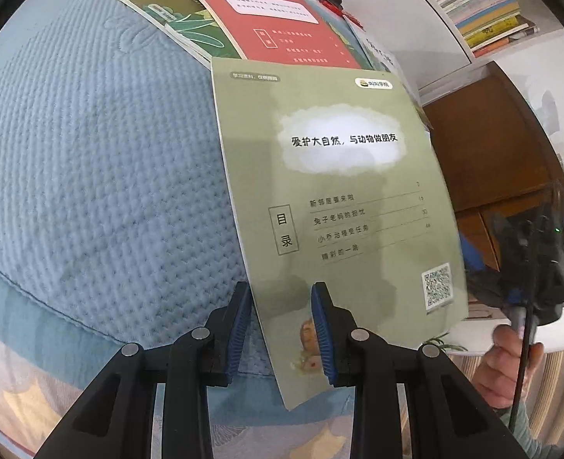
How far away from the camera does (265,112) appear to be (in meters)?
0.140

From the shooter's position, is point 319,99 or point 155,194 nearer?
point 155,194

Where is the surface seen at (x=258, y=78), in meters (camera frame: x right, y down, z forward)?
(-0.016, -0.106, 0.143)

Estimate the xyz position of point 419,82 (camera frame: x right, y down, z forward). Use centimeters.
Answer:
(32.3, -34.4, 41.3)

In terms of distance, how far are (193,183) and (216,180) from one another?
0.013 m

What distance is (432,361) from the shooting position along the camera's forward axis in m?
0.057

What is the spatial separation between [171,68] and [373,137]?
15.4cm

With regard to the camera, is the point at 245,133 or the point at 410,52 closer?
the point at 245,133

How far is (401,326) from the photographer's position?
5.85 inches

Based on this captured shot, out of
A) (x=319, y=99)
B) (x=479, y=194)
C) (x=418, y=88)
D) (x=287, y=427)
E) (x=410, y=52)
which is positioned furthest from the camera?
(x=418, y=88)

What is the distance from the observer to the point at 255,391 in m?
0.118

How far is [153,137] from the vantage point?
0.365 feet

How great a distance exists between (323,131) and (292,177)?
0.044m

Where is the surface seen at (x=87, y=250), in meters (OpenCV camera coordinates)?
(-0.093, 0.010, 0.085)

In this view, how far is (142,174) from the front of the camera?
0.106 meters

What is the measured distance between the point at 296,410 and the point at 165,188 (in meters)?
0.160

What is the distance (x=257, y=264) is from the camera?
125 mm

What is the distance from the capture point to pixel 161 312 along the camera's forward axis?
0.101 metres

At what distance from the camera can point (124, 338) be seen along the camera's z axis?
8.7 centimetres

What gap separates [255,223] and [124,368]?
3.75 inches

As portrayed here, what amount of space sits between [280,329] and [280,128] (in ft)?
0.394

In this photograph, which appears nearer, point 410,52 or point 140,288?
point 140,288

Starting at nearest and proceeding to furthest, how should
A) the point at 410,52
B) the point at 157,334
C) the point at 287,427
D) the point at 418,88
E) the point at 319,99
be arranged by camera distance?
the point at 157,334 → the point at 287,427 → the point at 319,99 → the point at 410,52 → the point at 418,88
